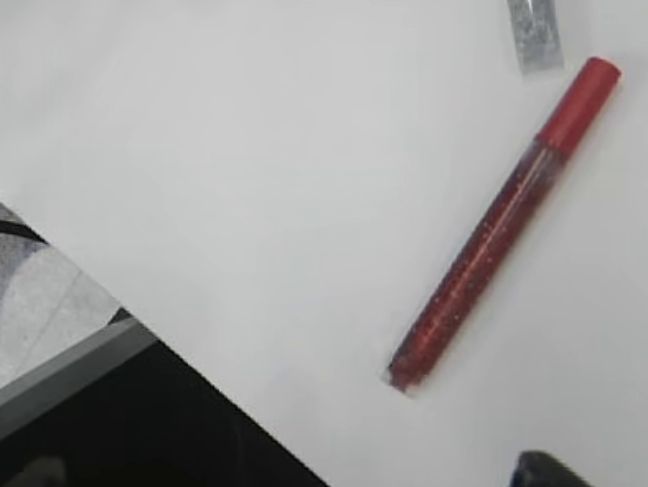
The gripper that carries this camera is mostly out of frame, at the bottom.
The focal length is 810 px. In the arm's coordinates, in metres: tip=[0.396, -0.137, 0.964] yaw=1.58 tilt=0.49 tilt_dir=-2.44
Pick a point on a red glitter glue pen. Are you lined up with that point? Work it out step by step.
Red glitter glue pen: pixel (544, 159)
Where the gripper would land: (432, 354)
Offset right in the image ≈ 0.037 m
Offset up in the image ≈ 0.067 m
Image right, in the arm's axes = (cos(yaw), sin(yaw)) = (cos(1.58), sin(1.58)) = (-0.009, 1.000)
Image up, in the arm's axes = (-sin(yaw), cos(yaw)) = (-1.000, -0.009)
Move = offset right × image right + offset up × image up = 0.037 × (-0.009, 1.000) + 0.067 × (-1.000, -0.009) = (-0.067, 0.036) m
New position = tip + move = (0.396, -0.137) + (-0.067, 0.036) = (0.329, -0.101) m
Length of the move = √((-0.067)² + 0.036²) = 0.076 m
Lined up (within 0.02 m)? 0.076 ≥ 0.02, so no
